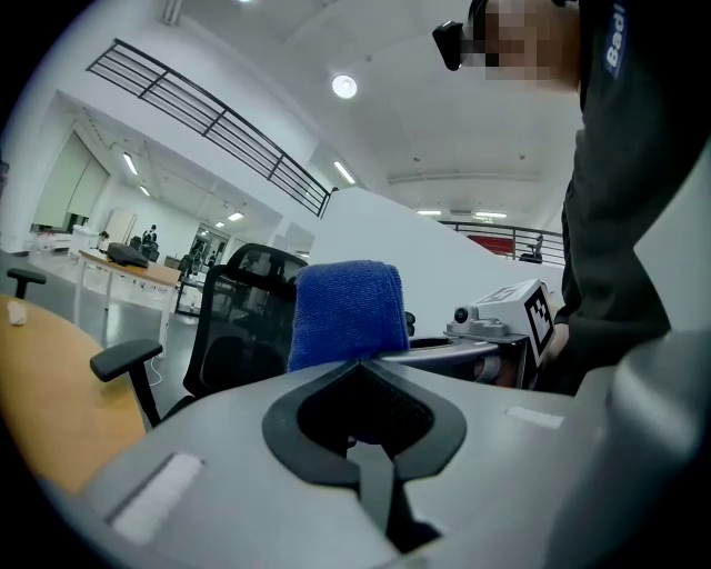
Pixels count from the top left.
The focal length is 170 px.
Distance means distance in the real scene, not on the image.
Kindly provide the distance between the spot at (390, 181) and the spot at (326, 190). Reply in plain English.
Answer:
~3.24 metres
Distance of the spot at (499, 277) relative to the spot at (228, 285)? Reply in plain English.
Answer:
Straight line: 2.64 metres.
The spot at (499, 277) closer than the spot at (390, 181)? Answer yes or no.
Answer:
Yes
